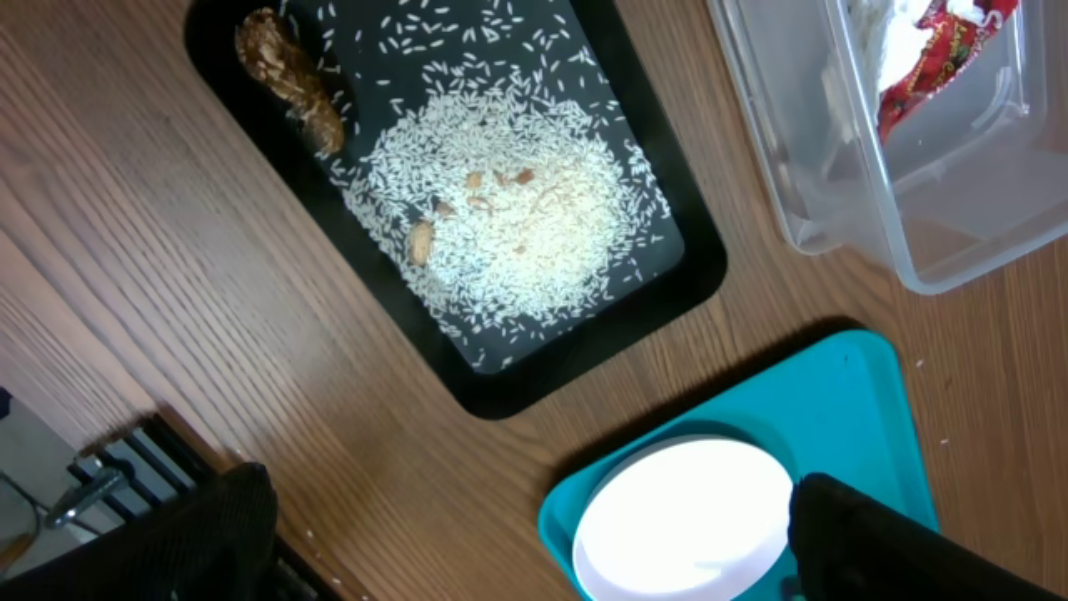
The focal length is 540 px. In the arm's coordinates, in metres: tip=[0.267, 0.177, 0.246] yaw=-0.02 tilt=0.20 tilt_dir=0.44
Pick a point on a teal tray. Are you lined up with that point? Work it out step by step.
Teal tray: pixel (821, 411)
Where the gripper would land: (461, 211)
Offset right in the picture: about 0.280 m
Offset up in the picture: about -0.168 m
Picture right, in the arm's axes = (cos(yaw), sin(yaw)) = (cos(-0.02), sin(-0.02)) = (1.000, -0.020)
Picture up, in the arm's axes = (-sin(yaw), cos(yaw)) = (0.020, 1.000)
Move = offset right * picture right + offset up * picture up = 0.280 * (1.000, -0.020) + (-0.168) * (0.020, 1.000) = (0.277, -0.174) m
Goal = tip + move = (0.267, 0.177) + (0.277, -0.174) = (0.544, 0.003) m
Distance to move = sqrt(0.277^2 + (-0.174)^2) = 0.327 m
Lined up (within 0.02 m)? 0.327 >= 0.02, so no
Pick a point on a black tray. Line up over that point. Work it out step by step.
Black tray: pixel (494, 394)
Where the gripper would land: (461, 211)
Offset right in the picture: about 0.016 m
Offset up in the picture: about -0.124 m
Picture right, in the arm's axes = (cos(yaw), sin(yaw)) = (cos(-0.02), sin(-0.02)) = (1.000, -0.020)
Picture up, in the arm's axes = (-sin(yaw), cos(yaw)) = (0.020, 1.000)
Move = offset right * picture right + offset up * picture up = 0.016 * (1.000, -0.020) + (-0.124) * (0.020, 1.000) = (0.014, -0.124) m
Goal = tip + move = (0.267, 0.177) + (0.014, -0.124) = (0.281, 0.053) m
Distance to move = sqrt(0.014^2 + (-0.124)^2) = 0.125 m
Already lined up (within 0.02 m)? 0.125 >= 0.02, so no
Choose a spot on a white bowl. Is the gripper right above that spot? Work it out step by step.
White bowl: pixel (680, 540)
Where the gripper would land: (461, 211)
Offset right in the picture: about 0.172 m
Offset up in the picture: about -0.284 m
Picture right, in the arm's axes = (cos(yaw), sin(yaw)) = (cos(-0.02), sin(-0.02)) = (1.000, -0.020)
Picture up, in the arm's axes = (-sin(yaw), cos(yaw)) = (0.020, 1.000)
Move = offset right * picture right + offset up * picture up = 0.172 * (1.000, -0.020) + (-0.284) * (0.020, 1.000) = (0.166, -0.287) m
Goal = tip + move = (0.267, 0.177) + (0.166, -0.287) = (0.433, -0.110) m
Distance to move = sqrt(0.166^2 + (-0.287)^2) = 0.332 m
Lined up (within 0.02 m)? 0.332 >= 0.02, so no
